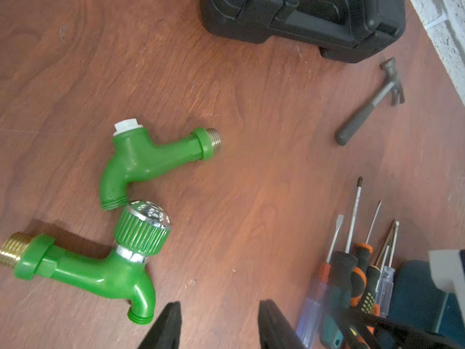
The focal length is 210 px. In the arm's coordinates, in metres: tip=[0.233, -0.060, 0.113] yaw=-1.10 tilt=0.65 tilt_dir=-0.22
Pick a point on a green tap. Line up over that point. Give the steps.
Green tap: pixel (140, 160)
Spot straight below the gripper: (172, 247)
Gap right in the picture ≈ -0.028 m
Gap up in the picture ≈ 0.070 m
Picture right, in the arm's axes = (cos(yaw), sin(yaw)) = (cos(-1.10), sin(-1.10)) = (0.454, -0.891)
Picture up, in the arm's axes = (-sin(yaw), cos(yaw)) = (0.891, 0.454)
Move = gap right * picture right + gap up * picture up = -0.028 * (0.454, -0.891) + 0.070 * (0.891, 0.454) = (0.050, 0.057) m
Target = tip + move = (0.233, -0.060) + (0.050, 0.057) = (0.283, -0.003) m
Distance to move = sqrt(0.050^2 + 0.057^2) = 0.076 m
Lined up already (within 0.02 m)? 0.076 >= 0.02, so no
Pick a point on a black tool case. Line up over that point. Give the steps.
Black tool case: pixel (352, 28)
Spot straight below the gripper: (172, 247)
Gap right in the picture ≈ 0.185 m
Gap up in the picture ≈ 0.213 m
Picture right, in the arm's axes = (cos(yaw), sin(yaw)) = (cos(-1.10), sin(-1.10)) = (0.454, -0.891)
Picture up, in the arm's axes = (-sin(yaw), cos(yaw)) = (0.891, 0.454)
Move = gap right * picture right + gap up * picture up = 0.185 * (0.454, -0.891) + 0.213 * (0.891, 0.454) = (0.274, -0.068) m
Target = tip + move = (0.233, -0.060) + (0.274, -0.068) = (0.507, -0.128) m
Distance to move = sqrt(0.274^2 + (-0.068)^2) = 0.282 m
Lined up already (within 0.02 m)? 0.282 >= 0.02, so no
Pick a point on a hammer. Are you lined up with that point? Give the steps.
Hammer: pixel (393, 87)
Spot straight below the gripper: (172, 247)
Gap right in the picture ≈ 0.350 m
Gap up in the picture ≈ 0.201 m
Picture right, in the arm's axes = (cos(yaw), sin(yaw)) = (cos(-1.10), sin(-1.10)) = (0.454, -0.891)
Picture up, in the arm's axes = (-sin(yaw), cos(yaw)) = (0.891, 0.454)
Move = gap right * picture right + gap up * picture up = 0.350 * (0.454, -0.891) + 0.201 * (0.891, 0.454) = (0.338, -0.221) m
Target = tip + move = (0.233, -0.060) + (0.338, -0.221) = (0.571, -0.281) m
Distance to move = sqrt(0.338^2 + (-0.221)^2) = 0.404 m
Lined up (within 0.02 m)? 0.404 >= 0.02, so no
